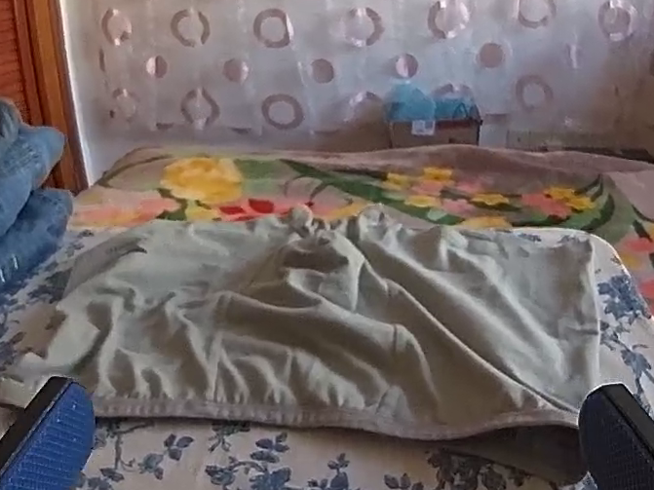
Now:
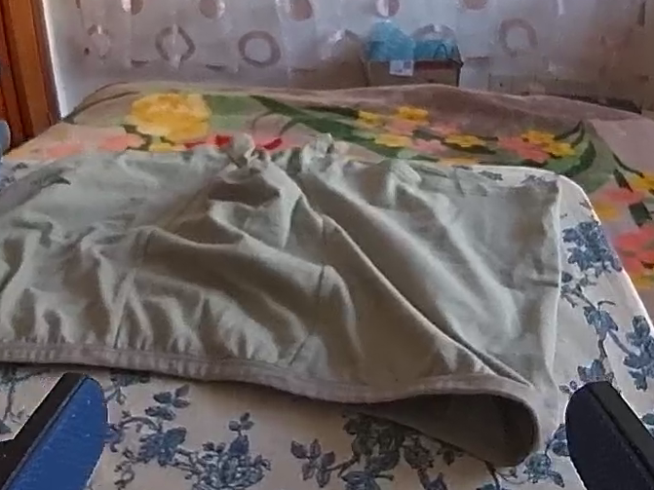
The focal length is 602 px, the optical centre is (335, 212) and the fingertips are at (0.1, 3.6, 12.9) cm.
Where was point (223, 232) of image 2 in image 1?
[302, 297]
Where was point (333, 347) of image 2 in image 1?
[413, 394]
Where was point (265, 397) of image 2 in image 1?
[357, 439]
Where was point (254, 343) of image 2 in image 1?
[343, 393]
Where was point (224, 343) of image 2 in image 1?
[316, 394]
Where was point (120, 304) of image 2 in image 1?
[213, 363]
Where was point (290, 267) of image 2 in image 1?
[367, 327]
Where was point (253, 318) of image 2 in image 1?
[337, 372]
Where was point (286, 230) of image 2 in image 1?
[355, 293]
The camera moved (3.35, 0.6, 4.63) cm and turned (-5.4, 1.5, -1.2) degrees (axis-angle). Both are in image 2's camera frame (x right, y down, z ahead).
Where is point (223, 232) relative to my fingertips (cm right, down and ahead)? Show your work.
Match in image 1: (302, 297)
Lens distortion: small
Without the rotation = (302, 297) rotated by (5.4, -1.5, 1.2) degrees = (285, 239)
Parallax in x = 285 - 223 = 62 px
Pixels from centre = 285 - 335 = -50 px
Depth = (focal length · move right - pixels from centre · move ahead) / parallax = (602 · 3.35 - (-50) · 4.63) / 62 = (2016.7 - (-231.5)) / 62 = 2248.2 / 62 = 36.3 cm
Right of the camera = (x - centre x) · depth / focal length = (223 - 335) · 36.3 / 602 = -6.8 cm
Down from the camera = (y - centre y) · depth / focal length = (232 - 212) · 36.3 / 602 = 1.2 cm
From the fingertips = (right, down, depth) - fingertips = (-6.8, 1.2, 36.3) - (0.1, 3.6, 12.9) = (-6.9, -2.4, 23.4) cm
If I closed now, would that point be between the fingertips? no
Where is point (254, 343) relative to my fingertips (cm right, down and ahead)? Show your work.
Match in image 1: (343, 393)
Lens distortion: small
Without the rotation = (343, 393) rotated by (5.4, -1.5, 1.2) degrees = (324, 333)
Parallax in x = 324 - 254 = 70 px
Pixels from centre = 324 - 335 = -11 px
Depth = (focal length · move right - pixels from centre · move ahead) / parallax = (602 · 3.35 - (-11) · 4.63) / 70 = (2016.7 - (-50.93)) / 70 = 2067.63 / 70 = 29.5 cm
Right of the camera ≈ -4.1 cm
Down from the camera ≈ 6.6 cm
From the fingertips = (right, down, depth) - fingertips = (-4.1, 6.6, 29.5) - (0.1, 3.6, 12.9) = (-4.2, 3.0, 16.6) cm
If I closed now, would that point be between the fingertips? no
